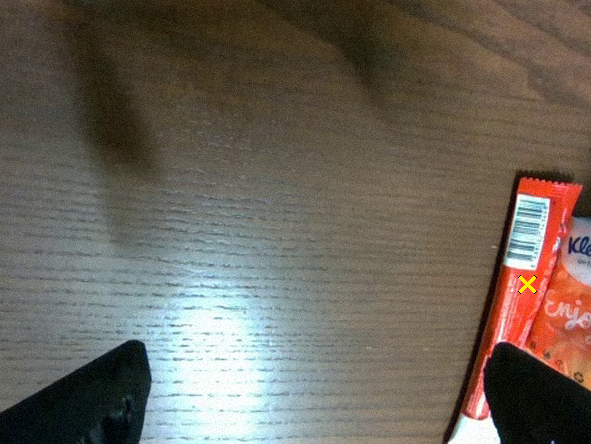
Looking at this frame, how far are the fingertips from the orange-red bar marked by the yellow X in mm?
135
